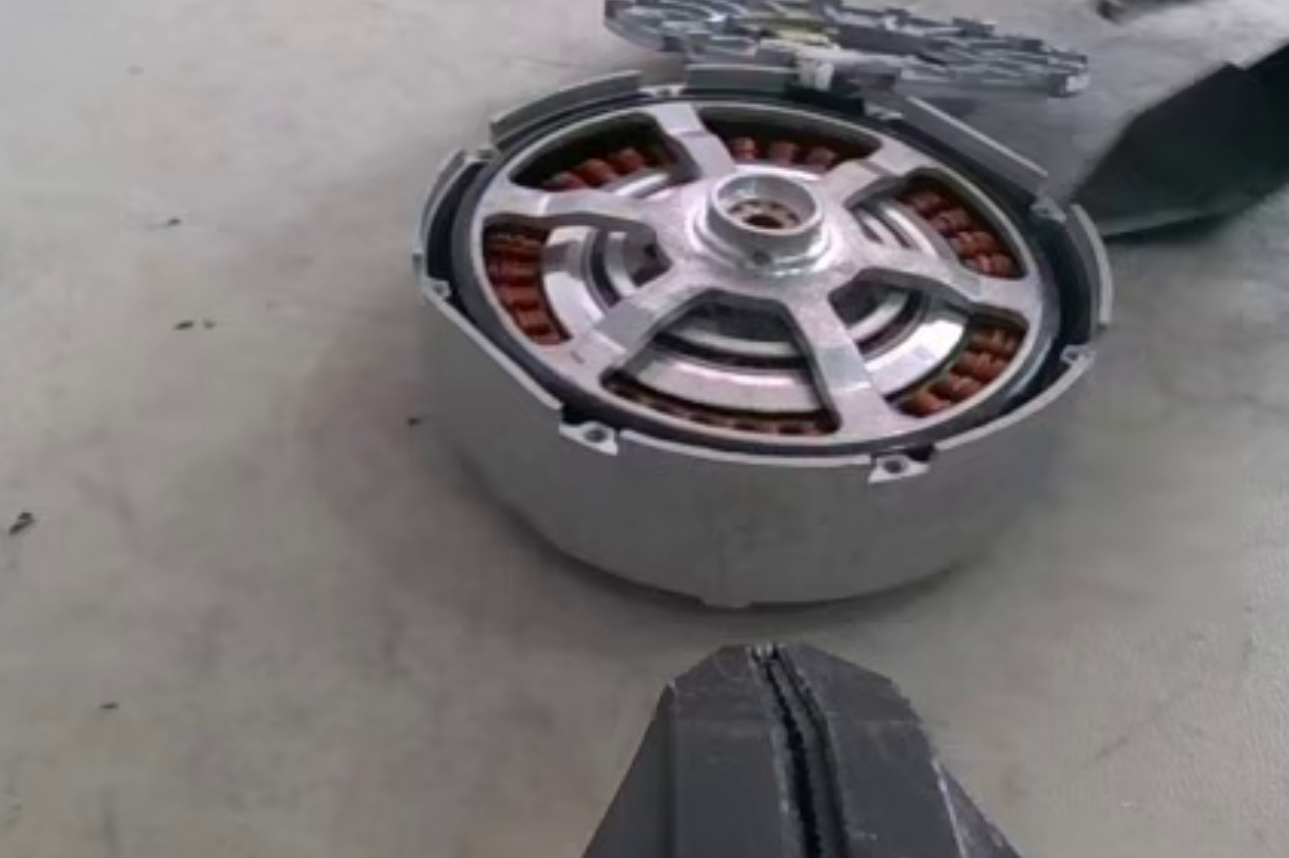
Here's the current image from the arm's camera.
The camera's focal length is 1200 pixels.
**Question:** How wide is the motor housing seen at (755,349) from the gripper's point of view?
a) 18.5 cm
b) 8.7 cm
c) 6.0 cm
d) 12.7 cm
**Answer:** b

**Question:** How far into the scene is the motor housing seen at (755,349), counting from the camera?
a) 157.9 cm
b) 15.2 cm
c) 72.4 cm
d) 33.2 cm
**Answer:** b

